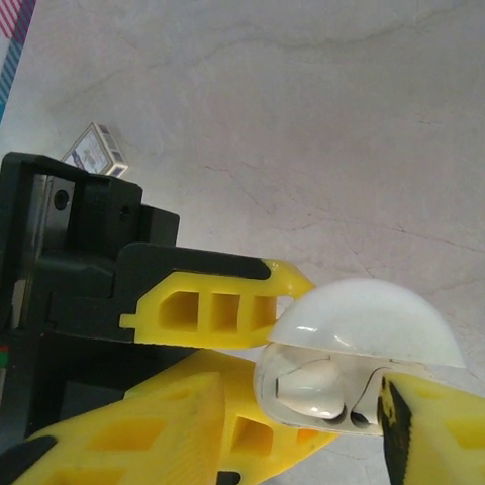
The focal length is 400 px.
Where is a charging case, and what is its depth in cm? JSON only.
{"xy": [362, 323], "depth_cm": 8.5}
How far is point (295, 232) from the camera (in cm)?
33.0
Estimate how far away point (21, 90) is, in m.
0.499
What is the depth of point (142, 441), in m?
0.072
